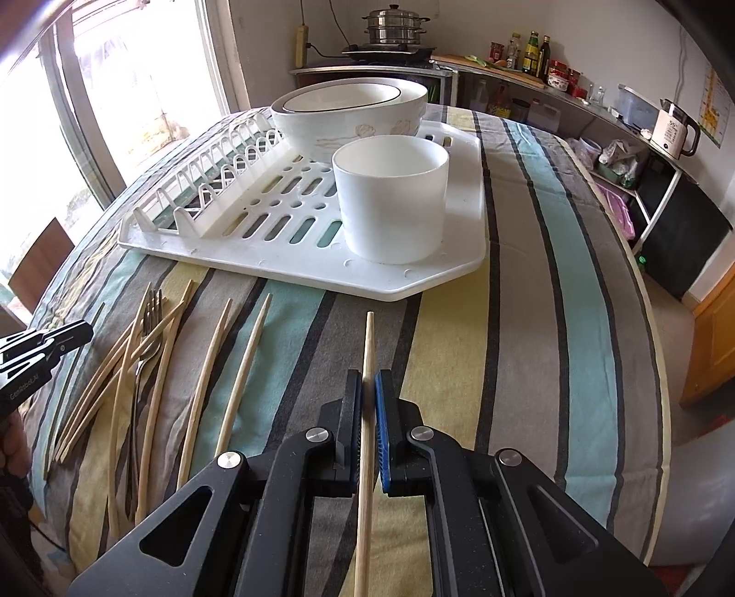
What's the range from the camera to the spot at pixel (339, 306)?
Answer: Its depth is about 17 cm.
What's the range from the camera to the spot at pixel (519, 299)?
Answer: Its depth is about 17 cm.
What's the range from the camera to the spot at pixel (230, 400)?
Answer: Its depth is about 14 cm.
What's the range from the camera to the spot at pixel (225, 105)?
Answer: Its depth is about 88 cm.
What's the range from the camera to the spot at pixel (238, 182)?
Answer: Its depth is about 24 cm.
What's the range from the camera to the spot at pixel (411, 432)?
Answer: Its depth is about 8 cm.
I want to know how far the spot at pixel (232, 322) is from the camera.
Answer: Approximately 17 cm.
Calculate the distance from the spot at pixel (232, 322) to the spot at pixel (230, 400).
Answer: Roughly 5 cm in a straight line.
